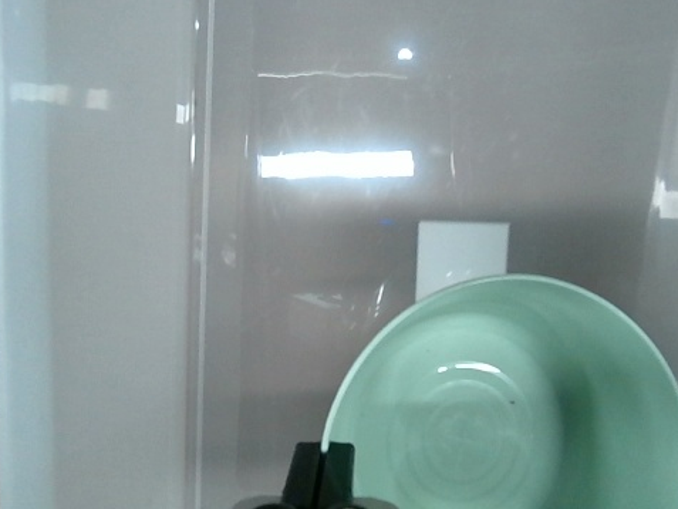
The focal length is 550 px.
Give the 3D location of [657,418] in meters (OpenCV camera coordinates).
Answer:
(0.098, 0.050, 0.162)

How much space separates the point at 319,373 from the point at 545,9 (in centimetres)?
16.6

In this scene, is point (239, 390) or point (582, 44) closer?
point (582, 44)

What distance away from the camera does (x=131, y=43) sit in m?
0.220

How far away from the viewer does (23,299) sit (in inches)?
9.28

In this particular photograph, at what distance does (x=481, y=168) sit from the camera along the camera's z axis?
0.215m

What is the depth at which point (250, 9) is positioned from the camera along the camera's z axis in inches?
8.60

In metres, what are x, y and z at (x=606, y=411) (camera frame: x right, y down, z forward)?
(0.090, 0.053, 0.179)

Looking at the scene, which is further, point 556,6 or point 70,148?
point 70,148

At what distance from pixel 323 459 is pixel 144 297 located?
116mm

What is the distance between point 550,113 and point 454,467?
0.140m

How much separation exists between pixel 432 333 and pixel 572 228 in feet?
0.229

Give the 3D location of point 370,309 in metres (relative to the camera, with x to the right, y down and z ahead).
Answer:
(0.013, 0.022, 0.224)

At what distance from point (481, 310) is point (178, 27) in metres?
0.155

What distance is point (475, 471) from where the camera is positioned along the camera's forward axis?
20.4cm

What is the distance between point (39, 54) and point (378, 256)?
0.516 ft

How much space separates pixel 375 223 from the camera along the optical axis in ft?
0.725

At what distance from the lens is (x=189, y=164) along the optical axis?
0.222 meters

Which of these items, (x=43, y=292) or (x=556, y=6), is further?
(x=43, y=292)

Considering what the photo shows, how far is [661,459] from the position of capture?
160 millimetres

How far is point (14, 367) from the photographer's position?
238 millimetres
